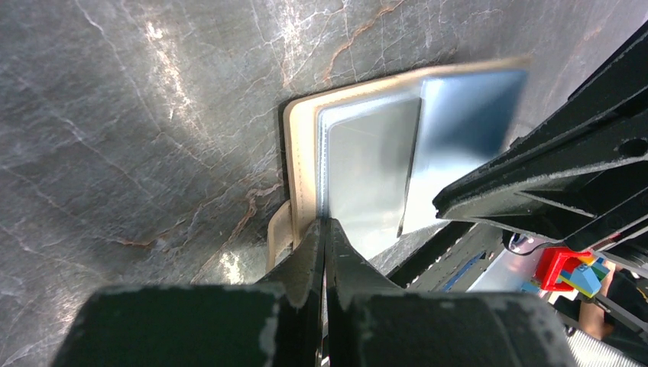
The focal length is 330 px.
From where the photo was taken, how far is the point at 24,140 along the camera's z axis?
0.238ft

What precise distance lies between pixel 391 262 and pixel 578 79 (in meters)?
0.32

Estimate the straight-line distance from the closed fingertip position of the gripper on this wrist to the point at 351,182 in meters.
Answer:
0.02

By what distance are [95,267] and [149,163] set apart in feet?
0.11

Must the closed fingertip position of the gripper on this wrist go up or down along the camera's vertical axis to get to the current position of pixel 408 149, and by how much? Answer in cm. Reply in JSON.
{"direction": "up", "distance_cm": 3.7}

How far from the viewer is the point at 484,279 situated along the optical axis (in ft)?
1.45

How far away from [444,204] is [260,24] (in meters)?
0.11

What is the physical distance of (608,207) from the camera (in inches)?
6.29

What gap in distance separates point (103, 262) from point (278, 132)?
0.07m

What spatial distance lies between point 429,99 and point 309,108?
0.08 metres

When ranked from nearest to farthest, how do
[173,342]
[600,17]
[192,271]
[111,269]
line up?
[173,342]
[111,269]
[192,271]
[600,17]

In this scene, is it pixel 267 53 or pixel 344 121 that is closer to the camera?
pixel 267 53

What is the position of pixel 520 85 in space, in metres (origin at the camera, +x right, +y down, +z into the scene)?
(0.145, -0.076, 0.248)

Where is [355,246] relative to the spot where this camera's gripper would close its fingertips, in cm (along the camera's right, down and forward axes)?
(1.6, 1.5, 2.9)

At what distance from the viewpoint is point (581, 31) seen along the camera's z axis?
0.31 metres

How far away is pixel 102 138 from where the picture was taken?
3.25 inches

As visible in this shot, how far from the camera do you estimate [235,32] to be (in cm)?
9.4

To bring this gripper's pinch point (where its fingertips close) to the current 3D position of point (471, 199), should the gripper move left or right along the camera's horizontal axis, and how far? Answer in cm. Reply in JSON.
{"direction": "right", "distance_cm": 6.7}

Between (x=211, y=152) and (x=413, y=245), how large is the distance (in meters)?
0.18

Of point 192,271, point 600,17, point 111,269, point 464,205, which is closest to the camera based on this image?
point 111,269

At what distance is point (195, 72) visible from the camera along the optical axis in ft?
0.30

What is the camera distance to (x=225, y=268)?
0.13 metres

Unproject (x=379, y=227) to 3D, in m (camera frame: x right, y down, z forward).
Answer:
(0.028, 0.024, 0.188)

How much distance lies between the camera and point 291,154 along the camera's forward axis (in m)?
0.12

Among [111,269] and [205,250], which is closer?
[111,269]

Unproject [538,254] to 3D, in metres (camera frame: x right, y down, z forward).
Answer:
(0.452, 0.151, 0.712)

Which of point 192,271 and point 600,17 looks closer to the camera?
point 192,271
